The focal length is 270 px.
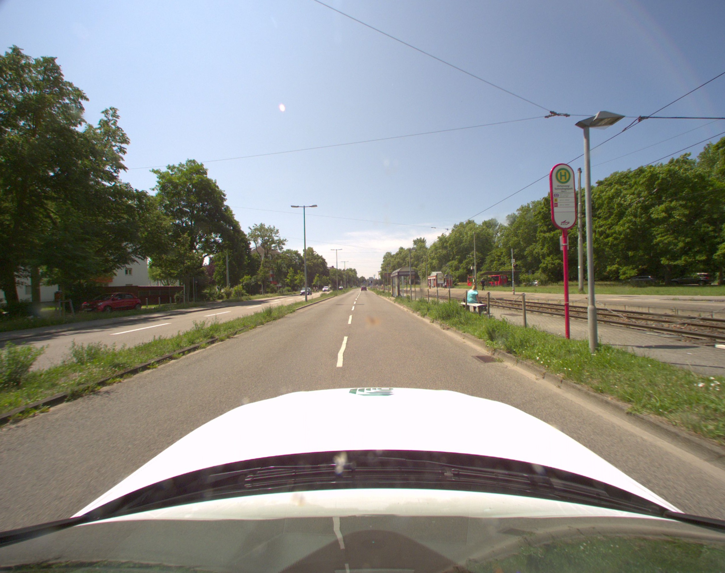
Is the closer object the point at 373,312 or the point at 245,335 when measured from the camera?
the point at 245,335

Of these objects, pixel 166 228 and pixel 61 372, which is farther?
pixel 166 228

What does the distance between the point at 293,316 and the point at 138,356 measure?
8.31 meters

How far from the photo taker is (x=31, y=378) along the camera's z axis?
160 inches

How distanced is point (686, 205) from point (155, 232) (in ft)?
177

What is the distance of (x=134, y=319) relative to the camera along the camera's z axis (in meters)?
15.3

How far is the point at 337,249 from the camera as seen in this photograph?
5373 centimetres

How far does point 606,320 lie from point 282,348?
10.7 metres

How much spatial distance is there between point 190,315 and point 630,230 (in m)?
42.2

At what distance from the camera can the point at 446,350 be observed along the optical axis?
637cm

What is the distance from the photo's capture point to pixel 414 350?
21.1ft

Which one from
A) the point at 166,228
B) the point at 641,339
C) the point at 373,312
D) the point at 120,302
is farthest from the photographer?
the point at 166,228

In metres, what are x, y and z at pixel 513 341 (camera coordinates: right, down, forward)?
(3.02, 1.16, 5.63)

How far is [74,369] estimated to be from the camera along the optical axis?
15.6 ft

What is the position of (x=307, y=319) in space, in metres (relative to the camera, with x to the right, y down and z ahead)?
(-2.73, 1.55, 12.34)

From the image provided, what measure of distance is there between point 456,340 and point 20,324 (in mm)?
18751

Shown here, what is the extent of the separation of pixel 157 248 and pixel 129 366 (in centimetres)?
2710

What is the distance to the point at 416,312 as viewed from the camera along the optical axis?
1446 centimetres

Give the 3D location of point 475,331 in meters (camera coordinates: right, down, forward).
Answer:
(2.95, 1.27, 7.43)

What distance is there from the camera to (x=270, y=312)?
1275 centimetres

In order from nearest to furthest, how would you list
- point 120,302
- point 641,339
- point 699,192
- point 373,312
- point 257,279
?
point 641,339 < point 373,312 < point 120,302 < point 699,192 < point 257,279

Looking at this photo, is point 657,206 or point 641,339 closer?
point 641,339

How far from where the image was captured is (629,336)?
229 inches
